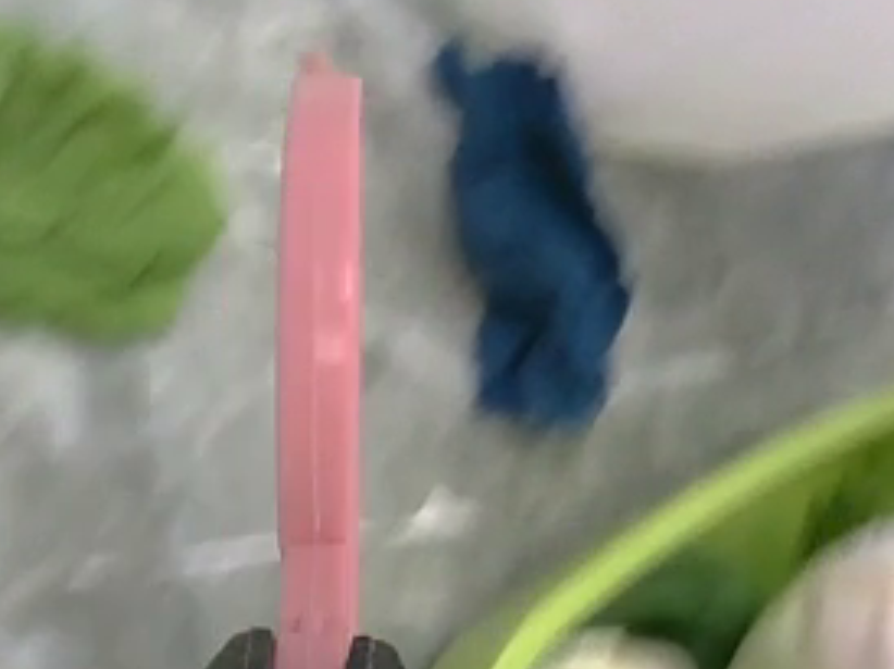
The estimated width of the dark blue scrap at column 539, row 252 is 4cm.
The estimated length of the dark blue scrap at column 539, row 252 is 11cm.
The dark blue scrap at column 539, row 252 lies at roughly 37cm from the camera.
